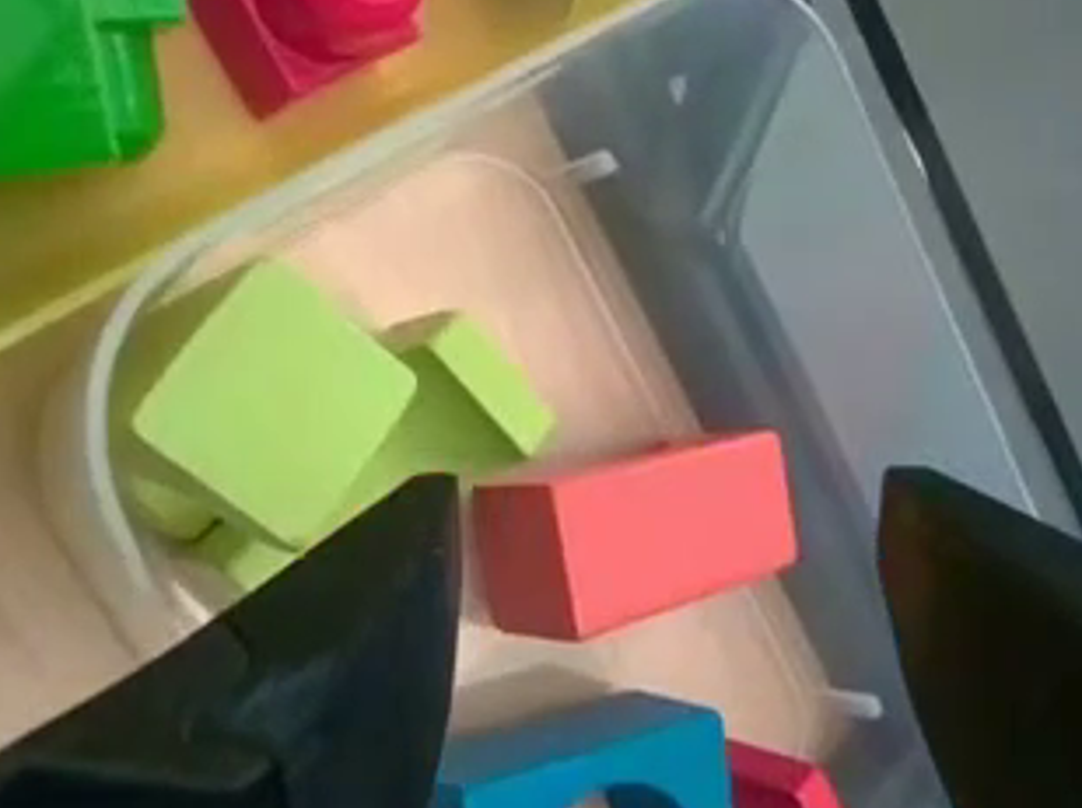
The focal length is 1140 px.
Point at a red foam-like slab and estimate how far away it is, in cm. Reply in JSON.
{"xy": [632, 533], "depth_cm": 21.3}
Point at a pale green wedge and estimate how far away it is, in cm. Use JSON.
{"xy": [271, 404], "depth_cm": 14.7}
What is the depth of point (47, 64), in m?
0.134
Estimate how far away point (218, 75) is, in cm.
21.0
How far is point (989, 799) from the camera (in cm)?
8.6
